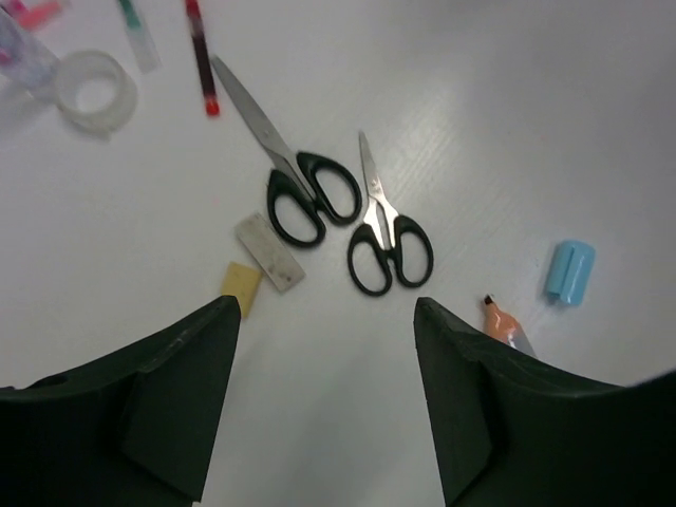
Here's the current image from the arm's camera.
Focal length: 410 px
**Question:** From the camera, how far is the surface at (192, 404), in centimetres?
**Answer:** Approx. 10.4 centimetres.

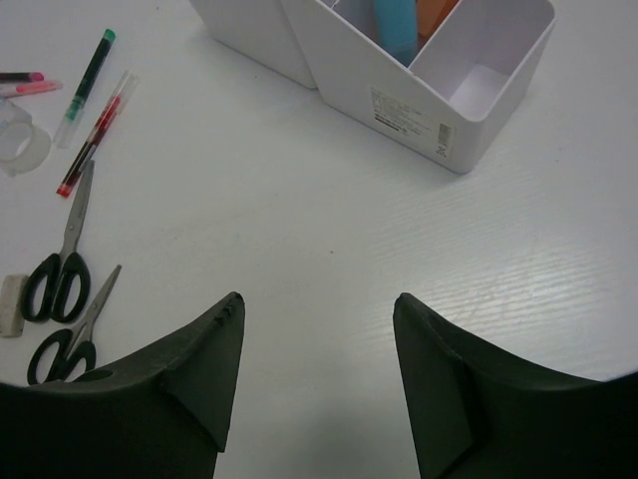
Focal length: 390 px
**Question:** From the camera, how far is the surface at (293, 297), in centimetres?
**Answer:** Approx. 28.9 centimetres.

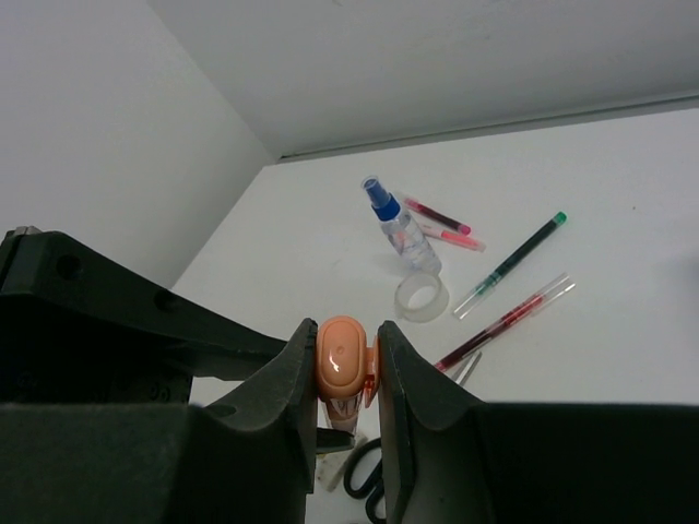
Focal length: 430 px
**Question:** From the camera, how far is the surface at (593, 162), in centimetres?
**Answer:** Approx. 42.8 centimetres.

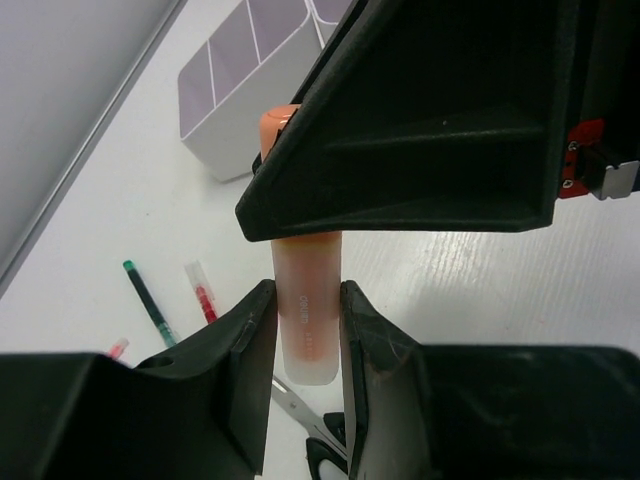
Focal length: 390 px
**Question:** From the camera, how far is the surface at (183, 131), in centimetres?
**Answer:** Approx. 34.6 centimetres.

